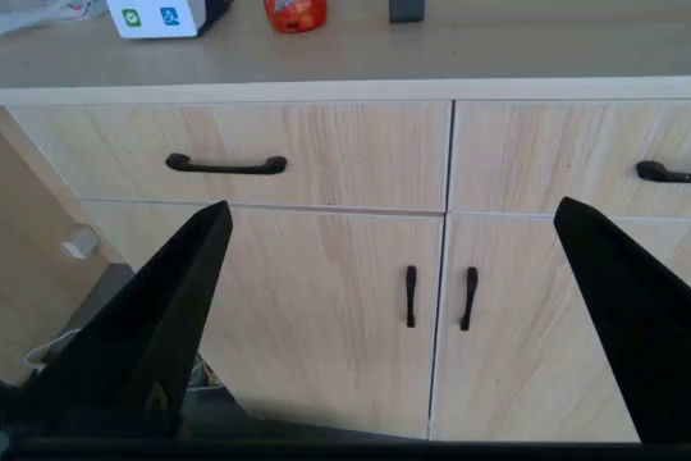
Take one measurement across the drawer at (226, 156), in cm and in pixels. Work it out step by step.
Actual span ≈ 40.3 cm
Edges: (46, 156), (445, 156)
Span in the image = 445 − 46 = 399 px
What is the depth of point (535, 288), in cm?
53.3
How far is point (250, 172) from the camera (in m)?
0.398
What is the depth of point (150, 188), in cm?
44.8
